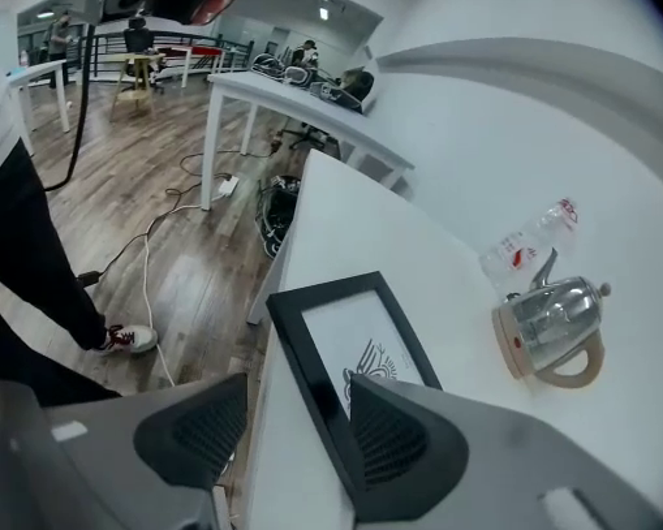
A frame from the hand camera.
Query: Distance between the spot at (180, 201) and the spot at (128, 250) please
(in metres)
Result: 0.488 m.
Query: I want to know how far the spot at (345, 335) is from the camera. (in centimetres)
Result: 13.7 cm.
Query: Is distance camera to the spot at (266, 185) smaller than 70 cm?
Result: No.
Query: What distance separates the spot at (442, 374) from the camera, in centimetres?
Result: 19.3 cm.
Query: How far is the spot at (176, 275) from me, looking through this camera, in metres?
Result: 0.766 m.
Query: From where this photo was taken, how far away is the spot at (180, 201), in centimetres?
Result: 102.7 cm.
